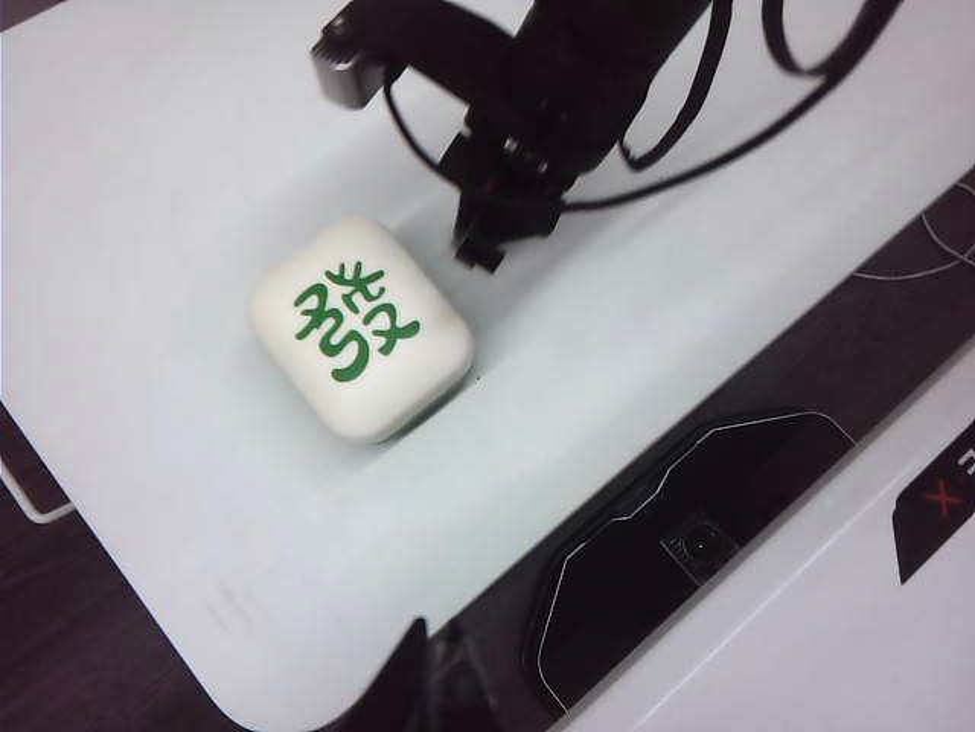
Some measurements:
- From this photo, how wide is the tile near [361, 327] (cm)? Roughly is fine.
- 9 cm.
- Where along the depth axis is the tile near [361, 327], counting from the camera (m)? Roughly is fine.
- 0.35 m.
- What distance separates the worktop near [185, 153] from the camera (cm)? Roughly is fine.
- 44 cm.
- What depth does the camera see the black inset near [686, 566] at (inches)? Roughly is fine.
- 36 in.
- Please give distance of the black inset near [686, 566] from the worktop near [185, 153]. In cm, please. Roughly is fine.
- 76 cm.
